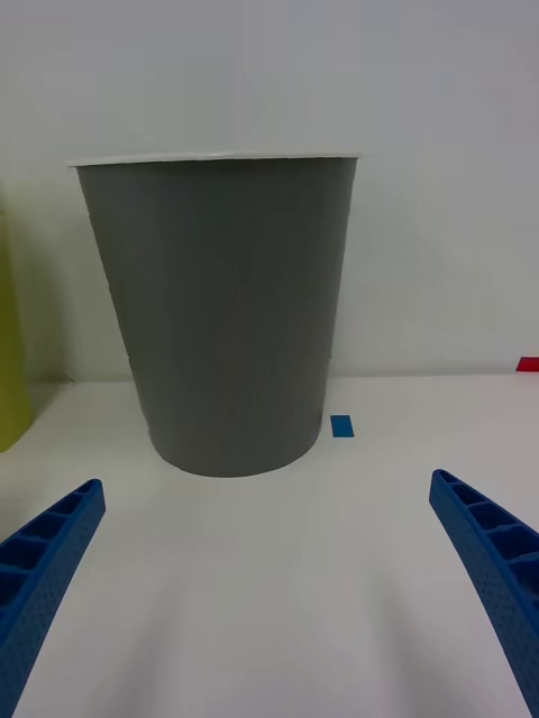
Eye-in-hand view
How far away from the viewer does the gray bin at 234,325 sit? Answer: 291 mm
Could you check which is nearer to the camera, the spot at pixel 32,306 or the spot at pixel 422,34? Answer: The spot at pixel 422,34
What depth would a depth sensor at the camera report for the spot at pixel 71,444? Answer: 393 mm
Estimate the distance from the camera to the spot at pixel 320,626. Answer: 232 mm
